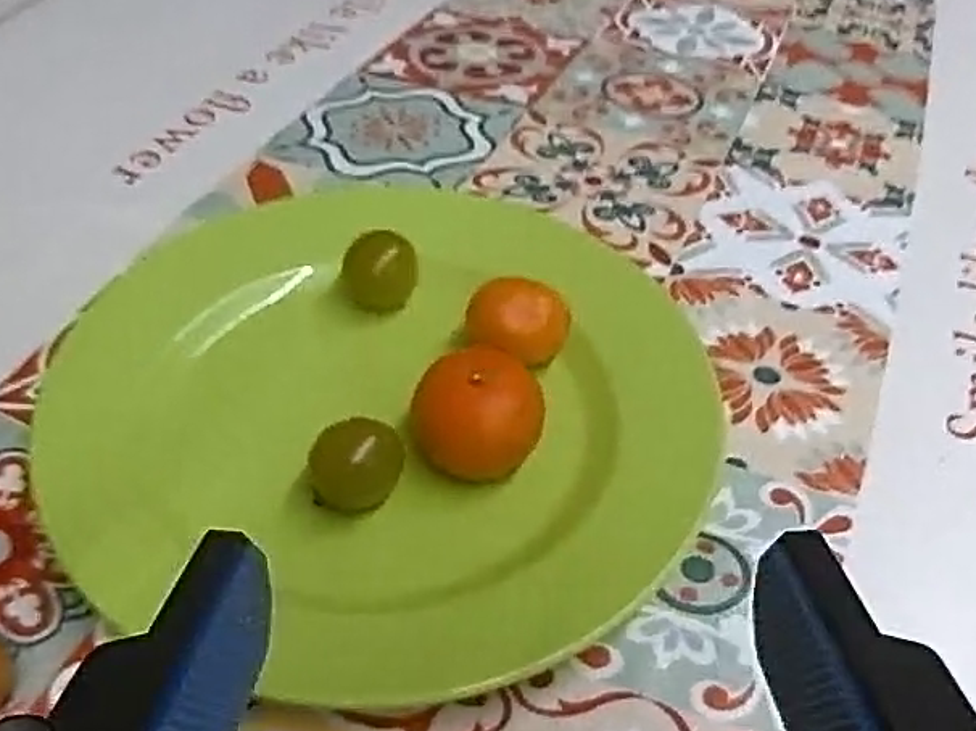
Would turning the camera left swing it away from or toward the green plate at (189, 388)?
Toward
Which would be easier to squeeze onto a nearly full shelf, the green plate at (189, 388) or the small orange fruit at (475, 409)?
The small orange fruit
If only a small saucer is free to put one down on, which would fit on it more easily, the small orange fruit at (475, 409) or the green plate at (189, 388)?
The small orange fruit
